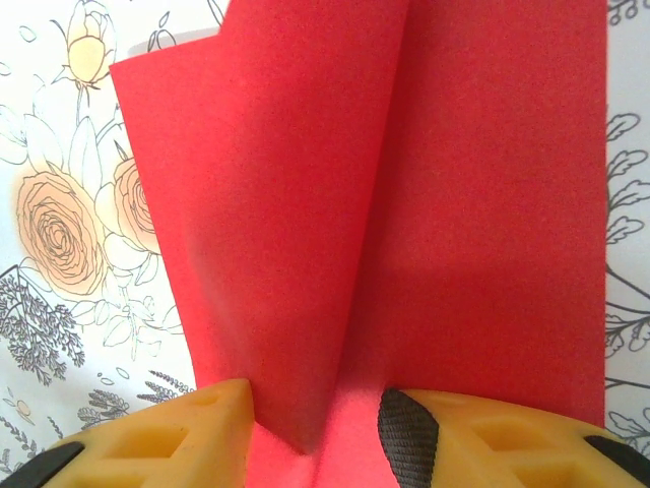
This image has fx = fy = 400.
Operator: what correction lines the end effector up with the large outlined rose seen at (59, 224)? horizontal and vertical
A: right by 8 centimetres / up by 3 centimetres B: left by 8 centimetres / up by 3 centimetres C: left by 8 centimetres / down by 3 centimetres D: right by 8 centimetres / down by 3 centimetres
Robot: B
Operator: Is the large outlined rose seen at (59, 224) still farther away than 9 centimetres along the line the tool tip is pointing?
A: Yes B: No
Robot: B
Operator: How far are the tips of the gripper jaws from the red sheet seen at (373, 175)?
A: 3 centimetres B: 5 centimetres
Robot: B
